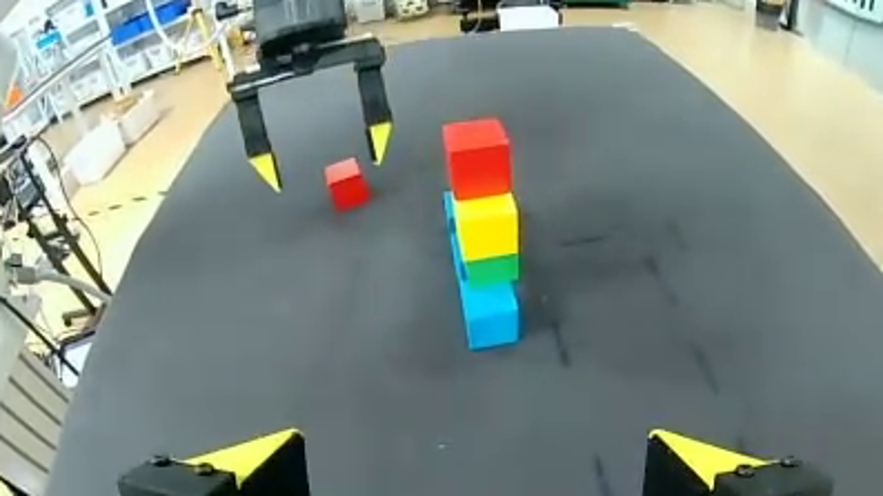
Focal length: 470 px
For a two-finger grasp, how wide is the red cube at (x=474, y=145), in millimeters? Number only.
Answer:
30
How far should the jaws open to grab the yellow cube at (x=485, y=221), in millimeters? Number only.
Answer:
29
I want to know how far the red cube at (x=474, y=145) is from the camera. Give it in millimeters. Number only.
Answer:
220
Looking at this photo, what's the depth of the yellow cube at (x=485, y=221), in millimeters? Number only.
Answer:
234
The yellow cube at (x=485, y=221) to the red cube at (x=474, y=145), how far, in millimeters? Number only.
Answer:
38
